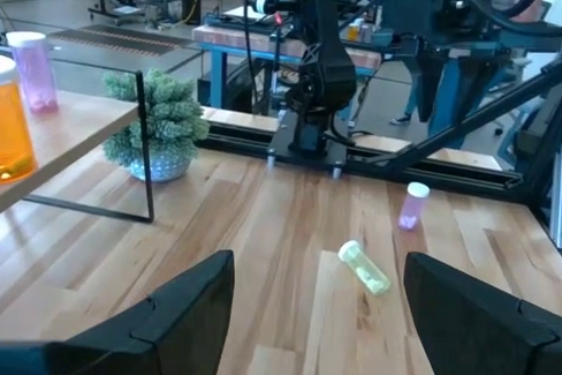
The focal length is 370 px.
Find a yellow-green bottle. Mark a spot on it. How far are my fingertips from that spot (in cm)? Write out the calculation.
Where the fingertips would meet: pixel (327, 270), depth ≈ 11.0 cm
Yellow-green bottle: pixel (365, 268), depth ≈ 41.0 cm
Ahead = object depth - fingertip depth = 41.0 - 11.0 = 30.0 cm
Right of the fingertips ≈ 7.0 cm
Down from the fingertips ≈ 5.0 cm
Straight-line distance = √(ahead² + right² + down²) = √(30.0² + 7.0² + 5.0²) = 31.2 cm
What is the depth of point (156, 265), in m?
0.392
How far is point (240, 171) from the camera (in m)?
0.581
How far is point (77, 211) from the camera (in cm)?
45.3
